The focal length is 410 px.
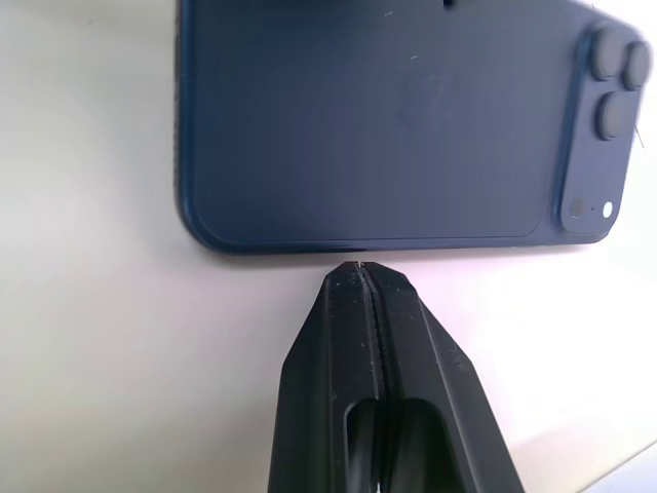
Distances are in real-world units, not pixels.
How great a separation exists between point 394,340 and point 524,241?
8.8 centimetres

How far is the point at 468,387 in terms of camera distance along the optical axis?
61mm

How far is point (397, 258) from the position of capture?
10.9cm

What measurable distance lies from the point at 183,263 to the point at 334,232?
0.111ft

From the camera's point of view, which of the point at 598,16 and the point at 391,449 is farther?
the point at 598,16

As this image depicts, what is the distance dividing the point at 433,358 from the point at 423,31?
3.08 inches

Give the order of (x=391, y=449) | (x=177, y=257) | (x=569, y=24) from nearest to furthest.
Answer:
(x=391, y=449) < (x=177, y=257) < (x=569, y=24)

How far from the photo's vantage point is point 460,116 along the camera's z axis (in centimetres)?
10.8

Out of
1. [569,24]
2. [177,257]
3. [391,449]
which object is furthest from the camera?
[569,24]

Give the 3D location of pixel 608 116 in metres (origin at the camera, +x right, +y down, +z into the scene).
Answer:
(0.099, -0.045, 0.138)

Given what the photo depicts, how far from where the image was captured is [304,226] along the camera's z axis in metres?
0.09

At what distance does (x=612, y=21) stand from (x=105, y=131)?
16.4cm

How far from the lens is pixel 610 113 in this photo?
0.14m

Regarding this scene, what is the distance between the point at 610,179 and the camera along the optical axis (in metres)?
0.15

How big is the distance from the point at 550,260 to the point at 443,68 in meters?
0.09

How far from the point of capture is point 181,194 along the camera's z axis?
8.0 centimetres

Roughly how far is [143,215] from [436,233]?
0.240 feet

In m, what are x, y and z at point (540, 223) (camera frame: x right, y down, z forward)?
(0.072, -0.008, 0.133)

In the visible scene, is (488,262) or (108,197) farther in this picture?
(488,262)

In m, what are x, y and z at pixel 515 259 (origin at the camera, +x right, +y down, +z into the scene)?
(0.066, 0.004, 0.138)

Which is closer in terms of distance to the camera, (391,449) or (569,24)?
(391,449)

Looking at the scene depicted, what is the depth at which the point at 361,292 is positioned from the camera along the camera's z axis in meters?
0.08

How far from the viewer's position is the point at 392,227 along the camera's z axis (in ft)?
0.34
